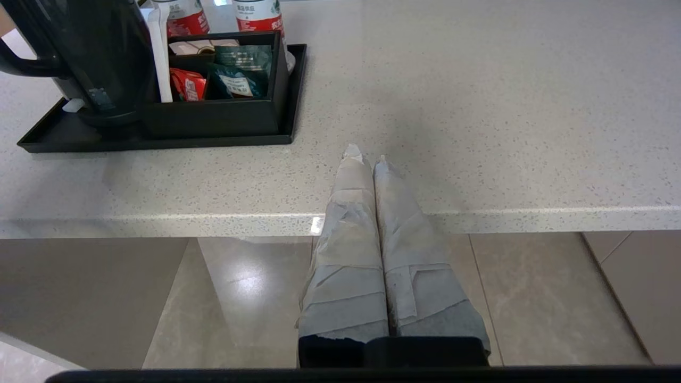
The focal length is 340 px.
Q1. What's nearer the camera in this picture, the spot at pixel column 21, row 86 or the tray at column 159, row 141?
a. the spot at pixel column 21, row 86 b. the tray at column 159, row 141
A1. b. the tray at column 159, row 141

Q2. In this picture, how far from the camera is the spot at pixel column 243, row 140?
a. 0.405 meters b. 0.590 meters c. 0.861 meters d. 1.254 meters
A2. a. 0.405 meters

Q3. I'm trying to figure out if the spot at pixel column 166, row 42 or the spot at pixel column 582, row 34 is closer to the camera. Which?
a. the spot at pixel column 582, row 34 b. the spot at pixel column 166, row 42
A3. b. the spot at pixel column 166, row 42

